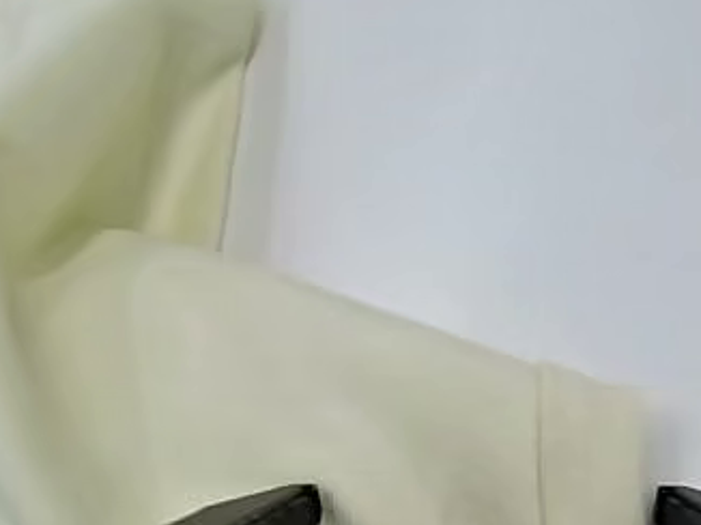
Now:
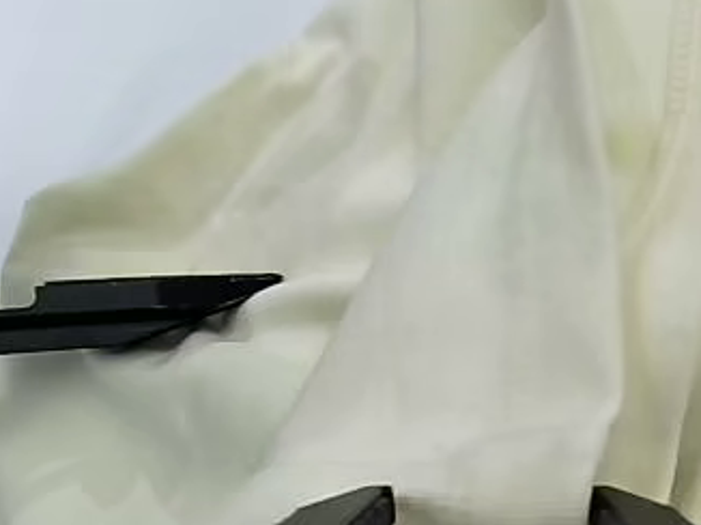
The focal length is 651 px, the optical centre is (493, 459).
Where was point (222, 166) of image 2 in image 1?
out of view
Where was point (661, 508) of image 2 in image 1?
on the gripper
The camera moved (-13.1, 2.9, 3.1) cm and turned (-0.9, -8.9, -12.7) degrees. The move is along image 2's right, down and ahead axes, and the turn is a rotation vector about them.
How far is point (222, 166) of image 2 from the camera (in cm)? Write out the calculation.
In image 1: out of view, so can't triangulate
Depth by eye ≈ 19.7 cm
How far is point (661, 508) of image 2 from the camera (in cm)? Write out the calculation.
In image 1: it moves with the camera, so can't triangulate
Depth by eye ≈ 8.6 cm
